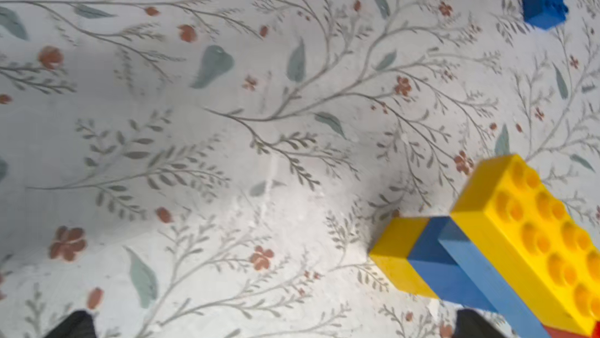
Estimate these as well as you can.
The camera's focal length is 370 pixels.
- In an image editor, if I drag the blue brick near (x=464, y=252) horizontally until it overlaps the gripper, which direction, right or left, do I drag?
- Left.
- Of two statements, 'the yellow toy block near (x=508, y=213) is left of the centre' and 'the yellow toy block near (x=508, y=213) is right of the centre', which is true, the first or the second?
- The second.
